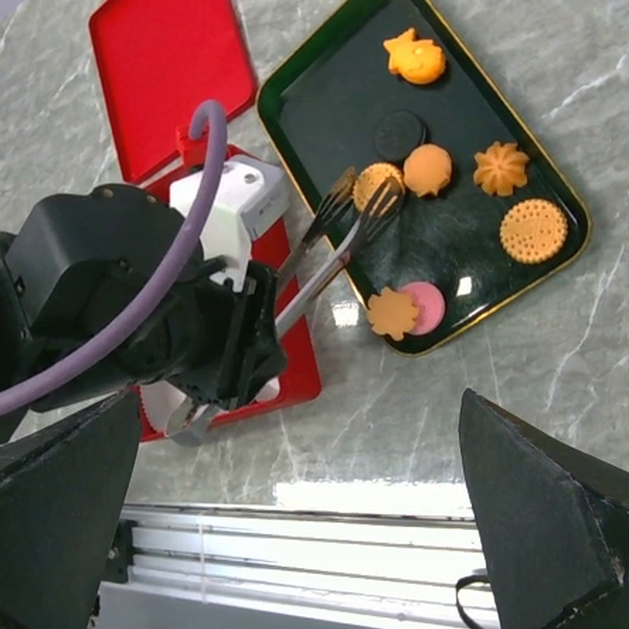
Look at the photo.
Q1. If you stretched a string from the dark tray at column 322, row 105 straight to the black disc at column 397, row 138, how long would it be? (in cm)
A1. 9.4 centimeters

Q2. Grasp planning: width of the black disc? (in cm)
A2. 4.5 centimeters

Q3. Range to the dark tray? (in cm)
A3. 53.1 centimeters

